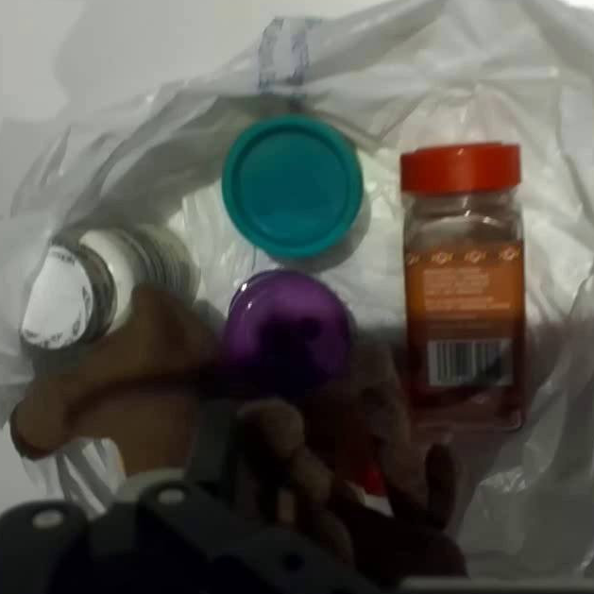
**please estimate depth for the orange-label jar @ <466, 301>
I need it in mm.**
248 millimeters

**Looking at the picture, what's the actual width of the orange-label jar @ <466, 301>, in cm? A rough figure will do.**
4 centimeters

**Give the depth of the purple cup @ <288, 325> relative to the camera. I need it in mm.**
260 millimeters

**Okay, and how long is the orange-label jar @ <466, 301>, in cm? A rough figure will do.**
11 centimeters

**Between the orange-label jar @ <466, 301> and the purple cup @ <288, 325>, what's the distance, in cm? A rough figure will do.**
7 centimeters

